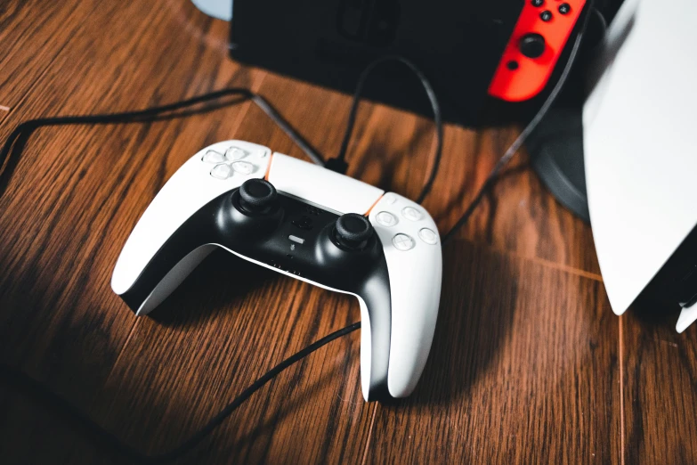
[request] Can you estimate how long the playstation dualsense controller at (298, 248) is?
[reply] 0.150 metres
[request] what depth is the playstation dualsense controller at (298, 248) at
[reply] 0.371 metres
